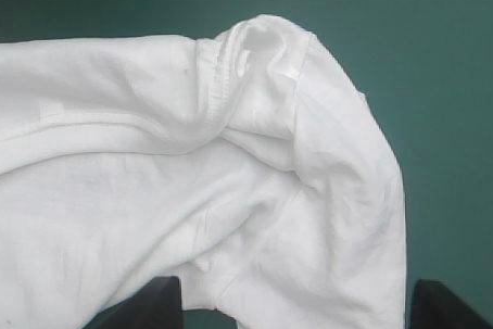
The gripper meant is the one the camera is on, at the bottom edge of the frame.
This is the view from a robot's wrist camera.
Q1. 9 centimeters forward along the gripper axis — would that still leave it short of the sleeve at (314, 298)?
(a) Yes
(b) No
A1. a

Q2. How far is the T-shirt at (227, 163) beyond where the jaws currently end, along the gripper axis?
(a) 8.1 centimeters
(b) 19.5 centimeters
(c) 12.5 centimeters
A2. b

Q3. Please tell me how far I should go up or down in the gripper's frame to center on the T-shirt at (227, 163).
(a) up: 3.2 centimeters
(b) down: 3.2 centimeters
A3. b

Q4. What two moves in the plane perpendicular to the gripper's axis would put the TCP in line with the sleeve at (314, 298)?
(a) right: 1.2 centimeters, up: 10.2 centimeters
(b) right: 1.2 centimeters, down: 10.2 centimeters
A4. b

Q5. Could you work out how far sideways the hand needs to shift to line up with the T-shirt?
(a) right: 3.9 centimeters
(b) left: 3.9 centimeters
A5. b

